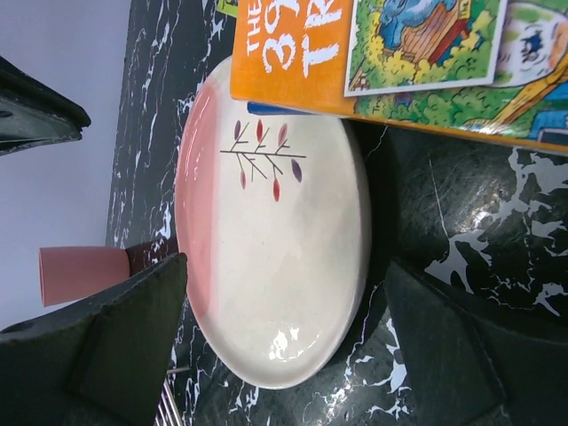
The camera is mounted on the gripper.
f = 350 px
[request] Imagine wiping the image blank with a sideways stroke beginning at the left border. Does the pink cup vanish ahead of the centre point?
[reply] Yes
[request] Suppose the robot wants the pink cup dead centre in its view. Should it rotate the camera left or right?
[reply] Left
